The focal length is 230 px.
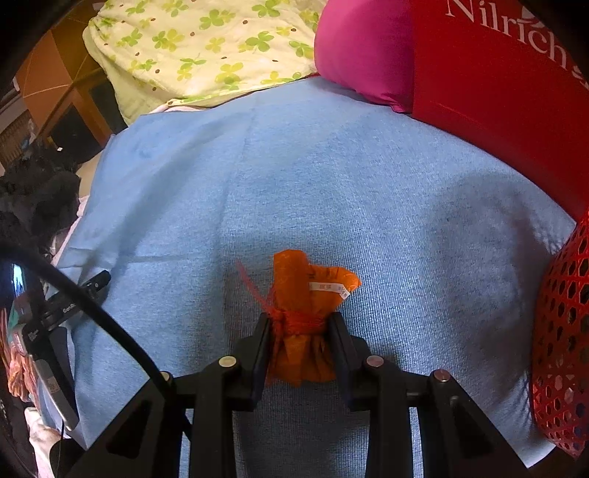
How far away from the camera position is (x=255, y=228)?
17.5 centimetres

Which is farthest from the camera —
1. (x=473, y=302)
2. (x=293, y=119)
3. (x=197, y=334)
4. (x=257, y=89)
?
(x=257, y=89)

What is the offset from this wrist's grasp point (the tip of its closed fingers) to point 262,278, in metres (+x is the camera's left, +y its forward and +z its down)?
(0.025, 0.021, -0.023)

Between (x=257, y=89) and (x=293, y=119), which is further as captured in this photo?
(x=257, y=89)

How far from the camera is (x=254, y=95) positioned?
17.94 inches

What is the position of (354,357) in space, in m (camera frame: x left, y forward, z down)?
(-0.021, 0.077, 0.037)

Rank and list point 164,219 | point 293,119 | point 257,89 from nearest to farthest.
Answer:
point 164,219 → point 293,119 → point 257,89

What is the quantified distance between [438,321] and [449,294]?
0.77 inches

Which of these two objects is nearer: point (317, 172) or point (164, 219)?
point (317, 172)

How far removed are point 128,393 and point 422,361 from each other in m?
0.223

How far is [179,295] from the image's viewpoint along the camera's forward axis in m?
0.161

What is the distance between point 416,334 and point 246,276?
11.5 centimetres

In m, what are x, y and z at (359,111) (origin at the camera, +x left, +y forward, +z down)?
(-0.085, 0.256, -0.205)

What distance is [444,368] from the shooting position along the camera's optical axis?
0.097 metres

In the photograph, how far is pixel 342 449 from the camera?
0.285ft

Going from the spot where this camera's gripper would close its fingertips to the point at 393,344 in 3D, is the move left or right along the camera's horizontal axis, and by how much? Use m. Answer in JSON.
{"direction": "right", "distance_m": 0.052}

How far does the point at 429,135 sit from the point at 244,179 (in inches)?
8.65

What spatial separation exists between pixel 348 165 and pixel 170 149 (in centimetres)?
39.2

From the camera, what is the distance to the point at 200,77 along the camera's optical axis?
0.518 meters

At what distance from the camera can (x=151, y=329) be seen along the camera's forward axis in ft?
0.498

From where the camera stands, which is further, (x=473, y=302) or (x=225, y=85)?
(x=225, y=85)

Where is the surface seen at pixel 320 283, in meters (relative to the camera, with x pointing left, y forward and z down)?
(-0.011, 0.114, 0.013)

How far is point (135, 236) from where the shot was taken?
23.3cm

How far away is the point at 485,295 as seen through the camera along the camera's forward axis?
4.28 inches

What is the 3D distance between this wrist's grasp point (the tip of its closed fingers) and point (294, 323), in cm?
2.7

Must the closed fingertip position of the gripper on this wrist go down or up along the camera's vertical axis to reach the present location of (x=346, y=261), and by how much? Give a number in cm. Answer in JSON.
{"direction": "up", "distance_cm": 3.5}

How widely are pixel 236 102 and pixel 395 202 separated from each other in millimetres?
518
